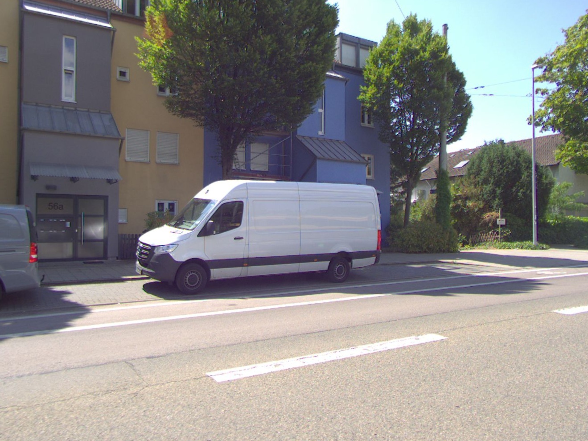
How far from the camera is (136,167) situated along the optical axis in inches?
669

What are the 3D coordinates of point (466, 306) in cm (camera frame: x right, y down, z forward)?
(282, 136, 764)

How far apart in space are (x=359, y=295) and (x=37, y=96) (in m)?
12.4

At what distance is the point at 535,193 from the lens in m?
29.4

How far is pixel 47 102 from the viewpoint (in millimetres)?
14101

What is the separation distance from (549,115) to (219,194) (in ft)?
99.4

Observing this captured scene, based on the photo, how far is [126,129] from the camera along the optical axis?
16.8 m

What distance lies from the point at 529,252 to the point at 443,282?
13.6 m

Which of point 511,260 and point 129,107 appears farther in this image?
point 511,260

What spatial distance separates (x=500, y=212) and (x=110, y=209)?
80.0ft

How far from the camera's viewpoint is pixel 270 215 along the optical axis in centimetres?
1098

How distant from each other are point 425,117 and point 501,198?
12119mm

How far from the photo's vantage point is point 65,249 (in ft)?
45.7

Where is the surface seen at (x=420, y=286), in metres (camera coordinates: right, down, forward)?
(2.91, 1.47, 10.68)

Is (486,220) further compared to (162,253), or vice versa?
(486,220)

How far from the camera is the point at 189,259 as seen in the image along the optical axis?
33.1ft

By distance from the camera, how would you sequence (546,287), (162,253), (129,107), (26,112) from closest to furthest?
(162,253), (546,287), (26,112), (129,107)

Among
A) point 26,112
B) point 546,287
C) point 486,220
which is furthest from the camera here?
point 486,220

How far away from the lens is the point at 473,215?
1233 inches

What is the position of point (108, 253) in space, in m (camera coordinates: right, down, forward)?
(-6.17, 1.08, 14.02)

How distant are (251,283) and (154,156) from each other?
29.0 feet

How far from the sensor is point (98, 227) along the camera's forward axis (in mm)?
14910

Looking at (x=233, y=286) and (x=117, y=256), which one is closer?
(x=233, y=286)
